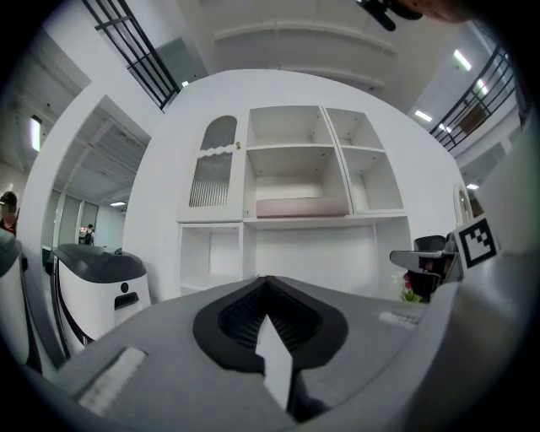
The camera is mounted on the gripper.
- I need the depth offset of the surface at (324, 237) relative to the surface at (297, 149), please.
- 130 mm
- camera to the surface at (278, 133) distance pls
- 777 mm
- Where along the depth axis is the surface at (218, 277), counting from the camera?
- 610 mm
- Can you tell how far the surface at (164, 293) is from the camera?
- 681 mm
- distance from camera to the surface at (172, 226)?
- 787 mm
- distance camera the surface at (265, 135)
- 792 mm
